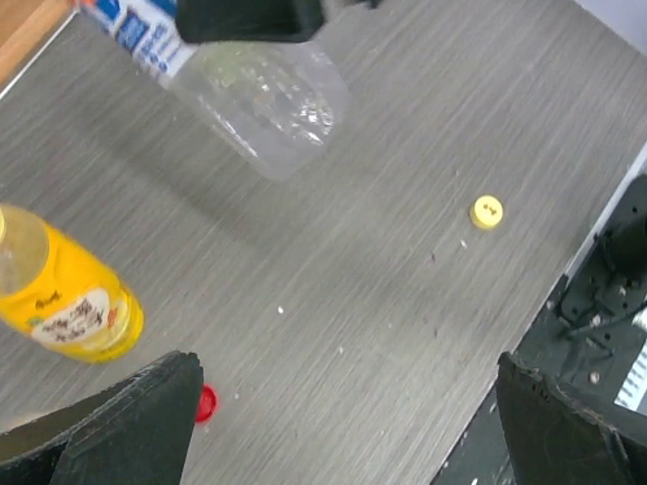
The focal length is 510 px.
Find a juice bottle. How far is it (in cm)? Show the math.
Position in the image: (40, 282)
Opposite edges: (3, 319), (61, 232)
Span in pixels = sqrt((61 - 3)^2 + (319 - 232)^2) = 105 px
Actual span: about 5.5 cm
Distance from the camera = focal length * actual span / span in pixels = 510 * 5.5 / 105 = 26.7 cm
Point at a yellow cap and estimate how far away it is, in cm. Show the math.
Position in the image: (486, 212)
Opposite edges: (473, 225), (498, 201)
Span in pixels = sqrt((498 - 473)^2 + (225 - 201)^2) = 35 px
Actual span: about 3.5 cm
Distance from the camera = focal length * actual span / span in pixels = 510 * 3.5 / 35 = 51.0 cm
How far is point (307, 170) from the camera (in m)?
0.475
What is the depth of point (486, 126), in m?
0.529
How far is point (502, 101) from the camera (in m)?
0.541
